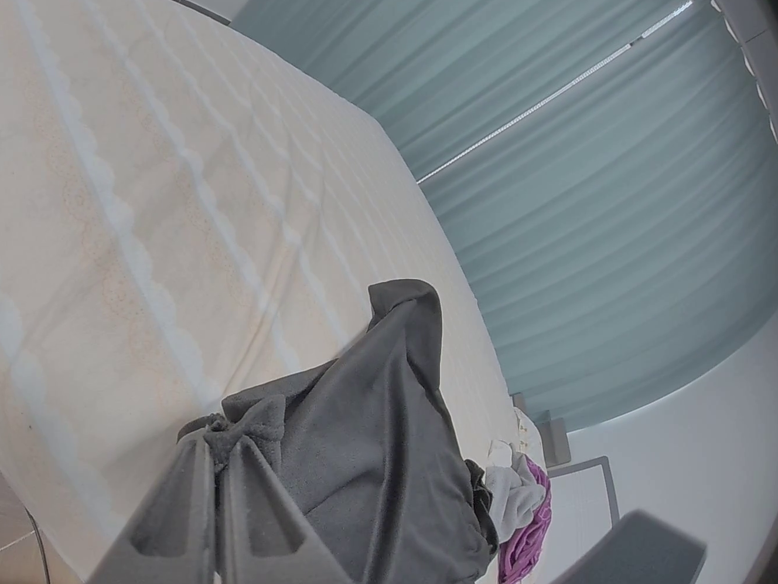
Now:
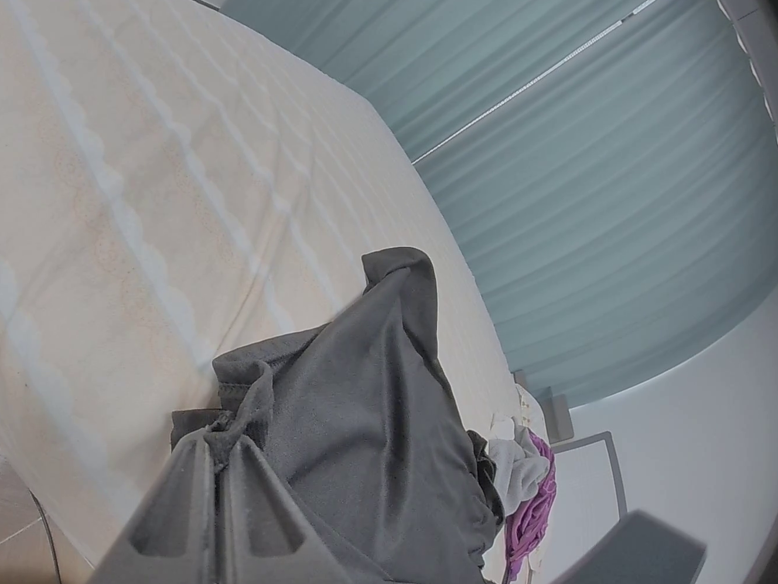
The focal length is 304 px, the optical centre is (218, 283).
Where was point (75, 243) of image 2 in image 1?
[83, 281]
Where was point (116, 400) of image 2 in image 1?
[121, 445]
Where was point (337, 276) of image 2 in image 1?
[344, 309]
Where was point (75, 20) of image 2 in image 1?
[88, 36]
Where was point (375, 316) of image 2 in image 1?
[380, 351]
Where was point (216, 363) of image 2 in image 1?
[222, 403]
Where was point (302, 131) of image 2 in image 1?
[313, 156]
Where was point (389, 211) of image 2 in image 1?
[396, 238]
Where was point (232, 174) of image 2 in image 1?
[243, 205]
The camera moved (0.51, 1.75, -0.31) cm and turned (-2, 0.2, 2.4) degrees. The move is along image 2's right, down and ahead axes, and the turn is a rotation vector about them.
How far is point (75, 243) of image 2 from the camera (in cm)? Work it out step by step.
Match in image 1: (83, 281)
Lens distortion: too large to triangulate
Depth by eye ≈ 14.5 cm
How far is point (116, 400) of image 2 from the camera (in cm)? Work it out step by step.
Match in image 1: (121, 445)
Lens distortion: too large to triangulate
Depth by eye ≈ 13.0 cm
